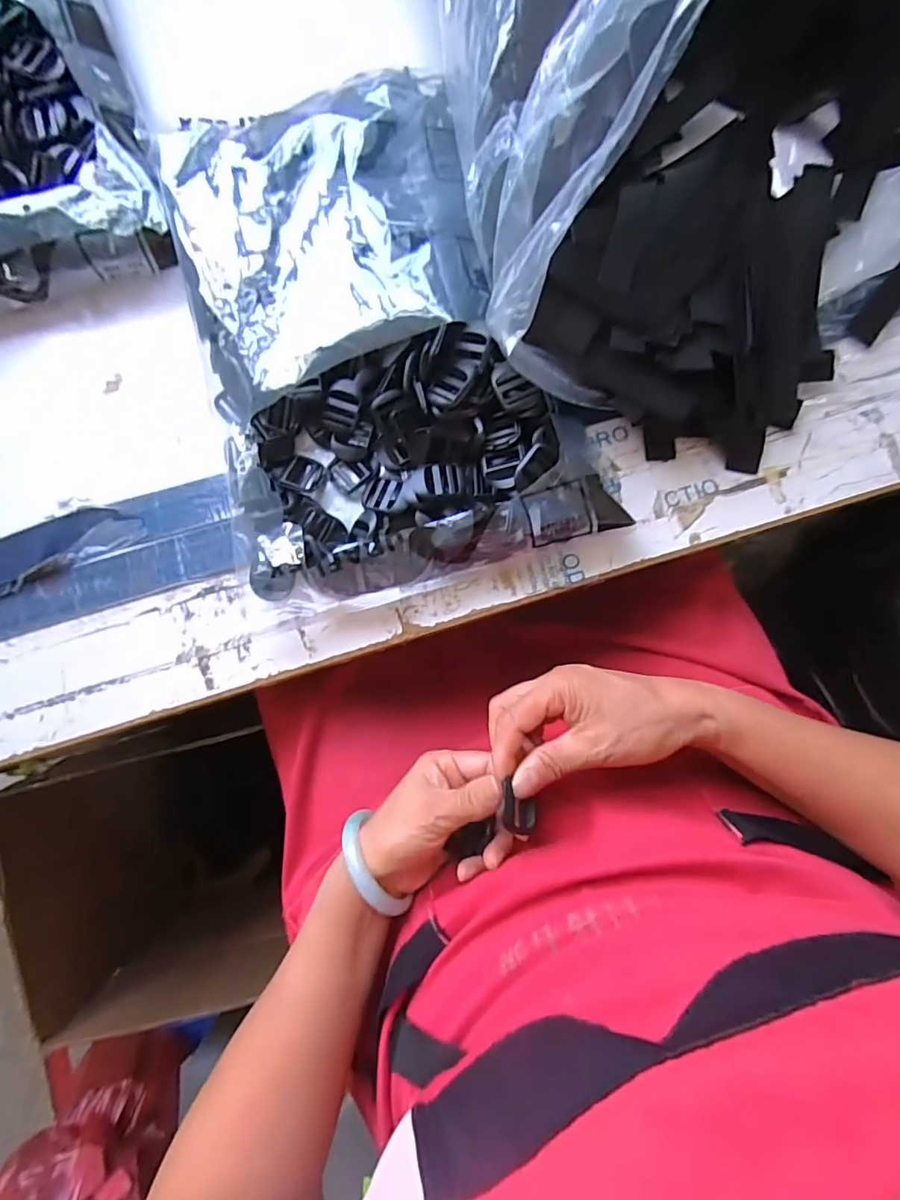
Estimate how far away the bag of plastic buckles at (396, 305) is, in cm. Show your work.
Opposite edges: (315, 95), (450, 573)
Physical span ~ 35.4 cm
Span in the image = sqrt((450 - 315)**2 + (573 - 95)**2) = 497 px
Focal length ~ 510 px
Depth = focal length * physical span / span in the image = 510 * 35.4 / 497 = 36.3 cm
